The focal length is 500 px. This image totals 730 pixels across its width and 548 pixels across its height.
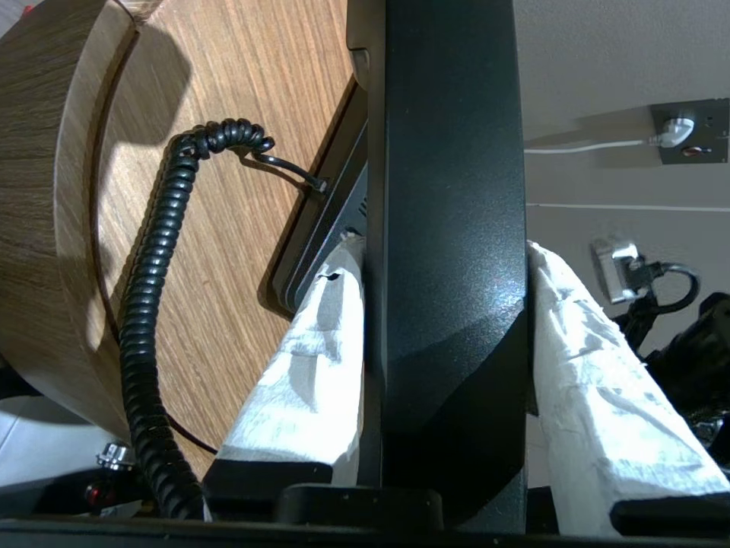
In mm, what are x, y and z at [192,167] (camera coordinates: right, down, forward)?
(-91, -56, 271)

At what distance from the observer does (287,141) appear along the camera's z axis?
13.15 inches

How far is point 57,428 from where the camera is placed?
59.2 centimetres

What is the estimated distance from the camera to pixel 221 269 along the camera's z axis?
0.975 ft

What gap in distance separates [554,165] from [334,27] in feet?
2.098

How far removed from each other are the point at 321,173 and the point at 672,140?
0.599m

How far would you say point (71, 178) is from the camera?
236mm

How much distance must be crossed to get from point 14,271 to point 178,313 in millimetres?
79

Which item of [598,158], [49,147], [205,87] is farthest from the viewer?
[598,158]

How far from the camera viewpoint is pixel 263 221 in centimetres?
31.7

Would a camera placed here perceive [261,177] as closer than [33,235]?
No

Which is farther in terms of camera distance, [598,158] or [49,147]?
[598,158]

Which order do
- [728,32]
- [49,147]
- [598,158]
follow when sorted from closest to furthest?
[49,147]
[728,32]
[598,158]

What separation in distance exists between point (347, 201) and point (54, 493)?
53.1cm

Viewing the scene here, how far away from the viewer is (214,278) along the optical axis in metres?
0.293

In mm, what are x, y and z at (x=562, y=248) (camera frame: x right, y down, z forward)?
(417, -54, 1019)

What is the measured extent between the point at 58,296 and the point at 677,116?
28.94 inches

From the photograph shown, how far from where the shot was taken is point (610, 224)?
3.241 feet

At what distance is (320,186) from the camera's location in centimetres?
33.1

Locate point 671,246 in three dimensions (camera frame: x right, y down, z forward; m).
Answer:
(0.591, -0.052, 0.915)

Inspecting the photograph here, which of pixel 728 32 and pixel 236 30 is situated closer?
pixel 236 30

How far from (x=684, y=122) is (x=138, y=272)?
713 millimetres

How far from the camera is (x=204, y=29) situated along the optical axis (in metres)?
0.290
